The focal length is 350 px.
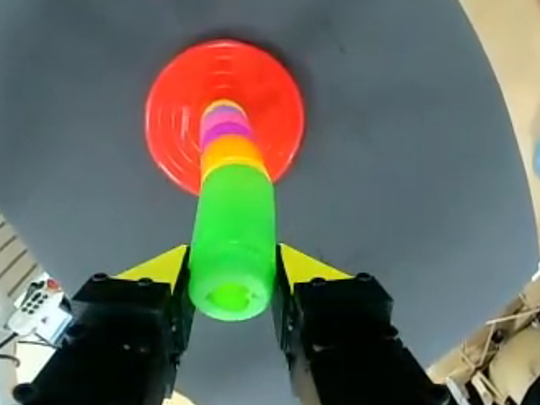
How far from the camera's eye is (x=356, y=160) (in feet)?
1.331

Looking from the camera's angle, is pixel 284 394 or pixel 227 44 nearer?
pixel 227 44

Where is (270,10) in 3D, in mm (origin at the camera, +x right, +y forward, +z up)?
(2, 330, 204)

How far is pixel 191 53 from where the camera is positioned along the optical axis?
1.047 ft

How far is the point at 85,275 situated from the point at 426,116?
498mm

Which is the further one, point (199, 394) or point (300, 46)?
point (199, 394)

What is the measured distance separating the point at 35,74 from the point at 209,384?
531mm

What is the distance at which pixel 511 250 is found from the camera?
1.663 ft

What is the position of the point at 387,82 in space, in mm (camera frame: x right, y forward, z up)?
(142, 375, 136)

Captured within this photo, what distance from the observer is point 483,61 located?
379 mm

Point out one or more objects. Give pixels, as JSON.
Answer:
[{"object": "green cylinder", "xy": [234, 235]}]

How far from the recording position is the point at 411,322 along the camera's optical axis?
0.521 metres

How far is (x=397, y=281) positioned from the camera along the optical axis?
0.483 metres

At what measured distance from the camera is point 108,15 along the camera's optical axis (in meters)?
0.309

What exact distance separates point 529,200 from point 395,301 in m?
0.288

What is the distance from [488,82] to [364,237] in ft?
0.904

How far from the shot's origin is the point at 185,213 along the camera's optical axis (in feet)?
1.329

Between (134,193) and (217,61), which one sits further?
(134,193)
